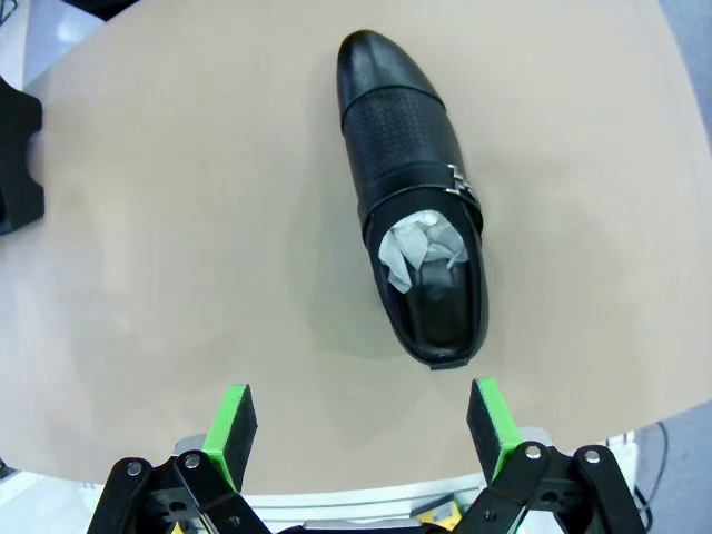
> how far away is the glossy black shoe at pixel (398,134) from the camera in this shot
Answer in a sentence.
The camera depth at the glossy black shoe at pixel (398,134) is 0.27 metres.
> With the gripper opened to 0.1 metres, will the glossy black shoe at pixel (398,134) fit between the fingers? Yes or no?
Yes
